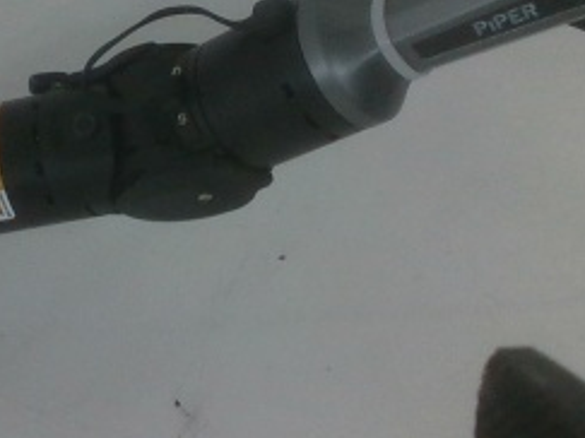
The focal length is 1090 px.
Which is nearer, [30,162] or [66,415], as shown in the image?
[30,162]

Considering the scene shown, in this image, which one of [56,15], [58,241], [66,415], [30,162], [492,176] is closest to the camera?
[30,162]

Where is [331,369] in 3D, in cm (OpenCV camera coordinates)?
(1.8, 7.3, 54.5)

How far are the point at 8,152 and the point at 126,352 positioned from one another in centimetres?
15.8

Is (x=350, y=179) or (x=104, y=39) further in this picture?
(x=104, y=39)

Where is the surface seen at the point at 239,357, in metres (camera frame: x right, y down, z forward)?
(-0.026, 0.069, 0.544)

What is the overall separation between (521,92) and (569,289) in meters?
0.141

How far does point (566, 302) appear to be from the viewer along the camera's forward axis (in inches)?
22.85

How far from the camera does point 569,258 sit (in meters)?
0.598

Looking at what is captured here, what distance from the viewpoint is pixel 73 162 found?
0.413 metres

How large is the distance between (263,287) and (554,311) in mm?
146

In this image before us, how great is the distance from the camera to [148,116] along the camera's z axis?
1.339 ft

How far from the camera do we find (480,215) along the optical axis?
2.003 ft

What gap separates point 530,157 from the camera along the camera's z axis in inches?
25.17

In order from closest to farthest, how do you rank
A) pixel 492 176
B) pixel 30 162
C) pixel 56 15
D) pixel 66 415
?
pixel 30 162, pixel 66 415, pixel 492 176, pixel 56 15

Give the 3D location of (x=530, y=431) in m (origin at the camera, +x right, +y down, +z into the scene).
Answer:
(0.022, 0.020, 0.108)

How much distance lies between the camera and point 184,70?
40.4cm

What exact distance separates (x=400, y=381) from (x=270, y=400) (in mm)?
64

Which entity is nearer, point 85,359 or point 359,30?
point 359,30

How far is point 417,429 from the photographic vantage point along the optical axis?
0.529m

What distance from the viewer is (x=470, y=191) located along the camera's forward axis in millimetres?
621

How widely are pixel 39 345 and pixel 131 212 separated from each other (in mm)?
141

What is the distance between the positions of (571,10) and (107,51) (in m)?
0.383
